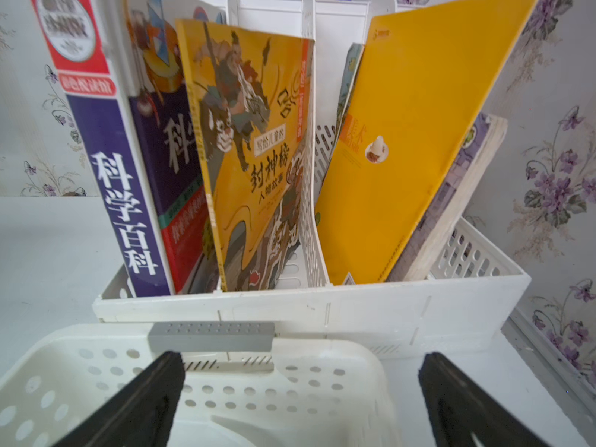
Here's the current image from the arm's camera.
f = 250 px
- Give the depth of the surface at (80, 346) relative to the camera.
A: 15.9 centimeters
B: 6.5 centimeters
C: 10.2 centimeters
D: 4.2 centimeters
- A
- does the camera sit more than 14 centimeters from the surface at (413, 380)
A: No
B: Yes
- B
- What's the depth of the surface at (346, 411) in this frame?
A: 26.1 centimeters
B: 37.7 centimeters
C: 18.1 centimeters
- C
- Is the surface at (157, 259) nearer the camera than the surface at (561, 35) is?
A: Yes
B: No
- A
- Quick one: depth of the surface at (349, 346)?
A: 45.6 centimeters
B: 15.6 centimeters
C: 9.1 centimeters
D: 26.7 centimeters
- B
